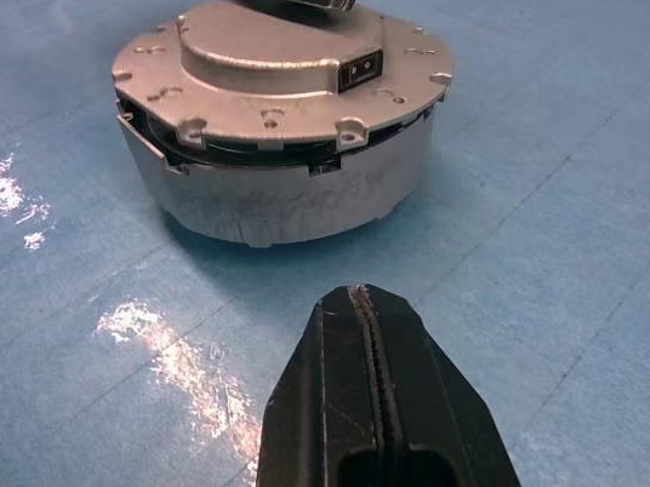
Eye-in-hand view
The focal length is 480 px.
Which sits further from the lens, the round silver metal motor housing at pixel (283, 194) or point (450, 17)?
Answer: Point (450, 17)
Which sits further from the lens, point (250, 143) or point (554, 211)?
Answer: Point (554, 211)
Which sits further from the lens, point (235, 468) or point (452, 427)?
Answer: Point (235, 468)
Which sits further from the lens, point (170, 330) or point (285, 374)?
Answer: Point (170, 330)
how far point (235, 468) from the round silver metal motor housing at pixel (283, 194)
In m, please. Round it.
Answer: Around 0.07 metres
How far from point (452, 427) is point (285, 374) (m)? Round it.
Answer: Around 0.03 metres
